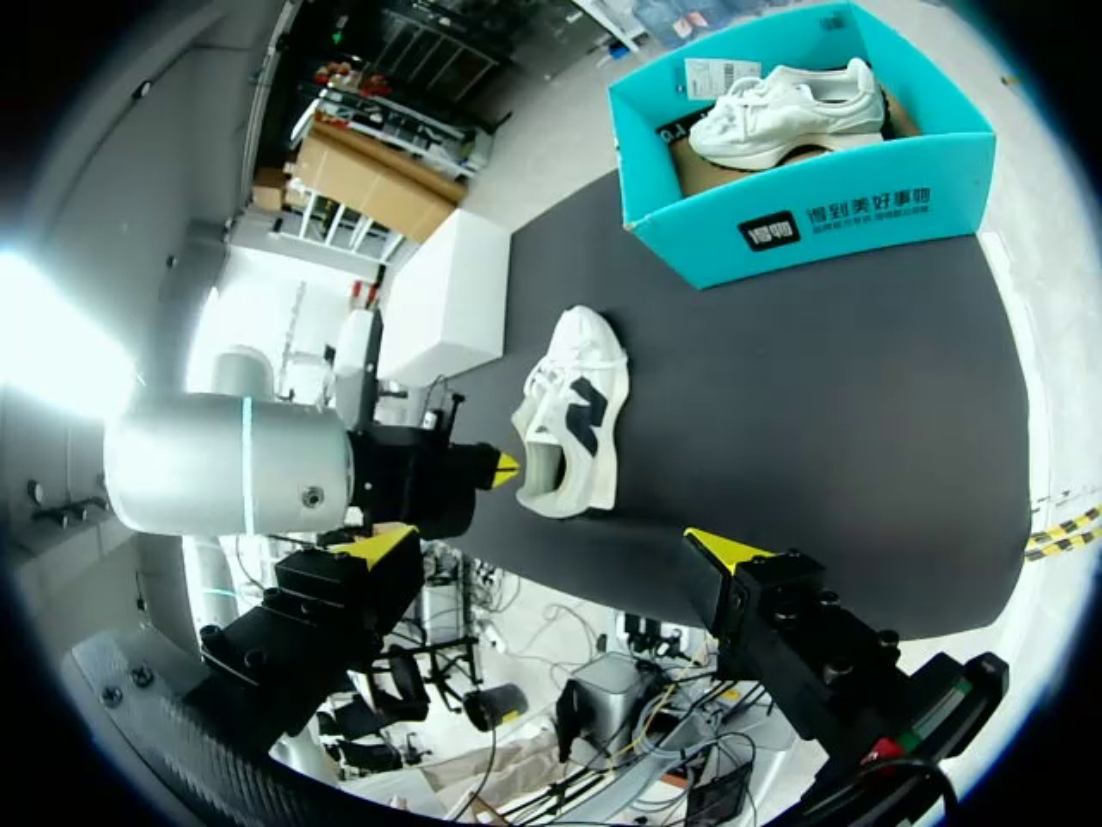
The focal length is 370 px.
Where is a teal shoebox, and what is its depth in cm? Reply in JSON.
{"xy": [755, 242], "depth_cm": 29.9}
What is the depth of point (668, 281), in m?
0.451
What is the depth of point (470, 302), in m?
0.663
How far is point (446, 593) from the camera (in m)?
1.840
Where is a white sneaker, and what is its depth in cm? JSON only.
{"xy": [575, 391], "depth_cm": 45.4}
